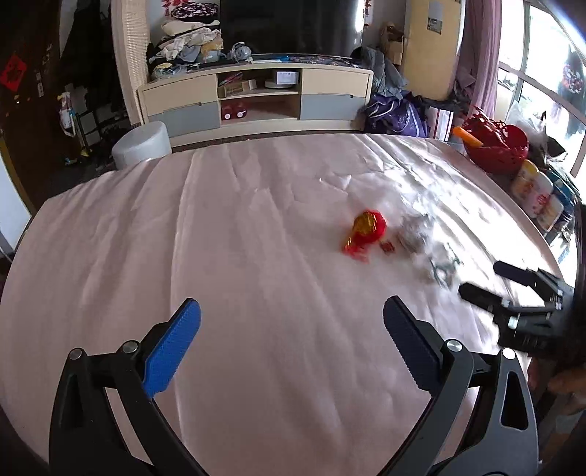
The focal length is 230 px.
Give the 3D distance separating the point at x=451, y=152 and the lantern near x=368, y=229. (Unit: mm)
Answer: 423 mm.
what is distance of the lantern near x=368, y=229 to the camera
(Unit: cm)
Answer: 21.8 cm.
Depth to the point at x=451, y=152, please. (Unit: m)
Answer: 0.427 m.
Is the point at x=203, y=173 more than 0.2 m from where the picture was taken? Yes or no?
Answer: Yes.
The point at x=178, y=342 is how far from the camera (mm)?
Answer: 79 mm.
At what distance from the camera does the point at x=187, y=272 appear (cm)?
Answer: 19.9 cm.
